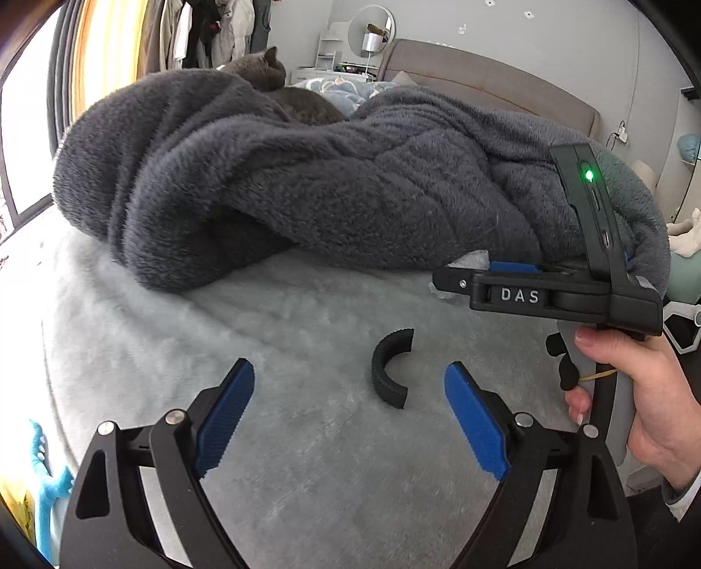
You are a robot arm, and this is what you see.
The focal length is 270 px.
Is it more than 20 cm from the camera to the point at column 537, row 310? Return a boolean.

false

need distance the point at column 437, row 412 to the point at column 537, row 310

approximately 8.3 cm

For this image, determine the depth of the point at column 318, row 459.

approximately 11.4 cm

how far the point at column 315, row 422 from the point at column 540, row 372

approximately 18.2 cm

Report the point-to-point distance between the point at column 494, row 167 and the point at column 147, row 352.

approximately 46.1 cm

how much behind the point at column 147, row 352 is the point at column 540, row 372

approximately 4.1 cm

